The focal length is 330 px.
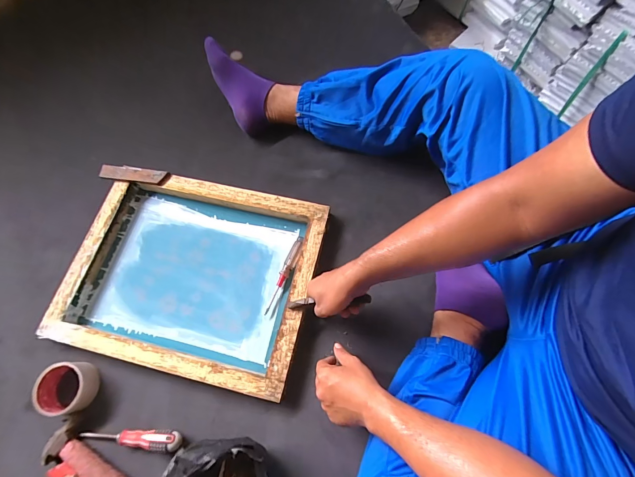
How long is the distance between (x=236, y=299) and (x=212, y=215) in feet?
0.636

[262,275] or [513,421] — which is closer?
[513,421]

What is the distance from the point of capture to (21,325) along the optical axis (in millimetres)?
640

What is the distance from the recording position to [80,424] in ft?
1.877

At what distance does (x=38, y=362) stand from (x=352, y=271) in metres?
0.620

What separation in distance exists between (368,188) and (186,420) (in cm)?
56.8

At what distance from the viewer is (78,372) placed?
57.9cm

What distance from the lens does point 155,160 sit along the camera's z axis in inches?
29.54

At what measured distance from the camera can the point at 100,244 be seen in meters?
0.673

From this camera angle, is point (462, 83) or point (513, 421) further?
point (462, 83)

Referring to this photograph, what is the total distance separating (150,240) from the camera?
0.700 meters

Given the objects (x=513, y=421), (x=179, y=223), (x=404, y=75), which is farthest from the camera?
(x=179, y=223)

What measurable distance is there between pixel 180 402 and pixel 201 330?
12.9cm

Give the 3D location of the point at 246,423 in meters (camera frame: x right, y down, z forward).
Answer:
(-0.126, 0.328, 0.583)

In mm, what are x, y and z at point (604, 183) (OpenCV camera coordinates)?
(244, -47, 279)

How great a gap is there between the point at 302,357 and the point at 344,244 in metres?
0.232

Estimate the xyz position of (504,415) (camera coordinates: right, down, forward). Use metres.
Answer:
(0.251, 0.238, 0.441)

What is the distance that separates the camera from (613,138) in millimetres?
266

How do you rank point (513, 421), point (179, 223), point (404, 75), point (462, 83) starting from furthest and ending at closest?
1. point (179, 223)
2. point (404, 75)
3. point (462, 83)
4. point (513, 421)

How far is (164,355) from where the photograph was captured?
1.943 ft

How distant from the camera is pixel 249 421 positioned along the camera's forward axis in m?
0.584

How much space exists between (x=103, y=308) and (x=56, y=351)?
103 millimetres
